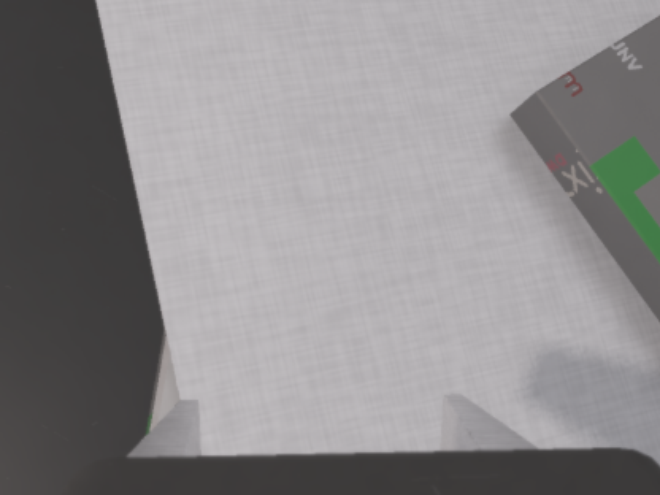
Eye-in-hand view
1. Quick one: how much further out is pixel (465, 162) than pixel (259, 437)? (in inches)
1.9 inches
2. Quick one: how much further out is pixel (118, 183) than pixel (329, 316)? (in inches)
36.6 inches
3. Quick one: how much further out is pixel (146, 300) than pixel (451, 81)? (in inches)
33.5 inches
